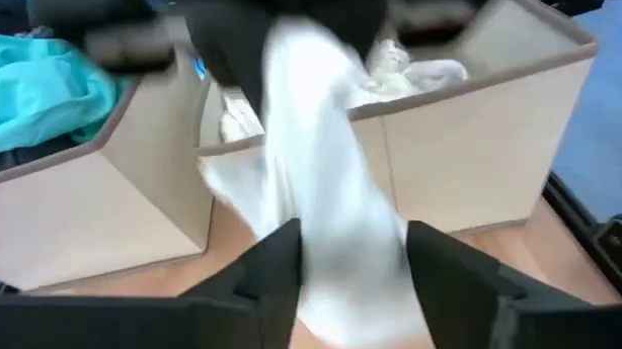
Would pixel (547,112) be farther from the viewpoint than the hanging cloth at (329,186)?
Yes.
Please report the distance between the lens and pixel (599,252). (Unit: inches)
Somewhere near 11.6 inches.
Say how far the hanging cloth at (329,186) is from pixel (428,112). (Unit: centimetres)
Roughly 13.1 centimetres in a straight line.
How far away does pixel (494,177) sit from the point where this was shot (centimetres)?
Pixel (494,177) sits about 25.7 centimetres away.
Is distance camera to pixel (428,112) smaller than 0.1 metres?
No.
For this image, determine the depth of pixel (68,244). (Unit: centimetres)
Maybe 38.1 centimetres.
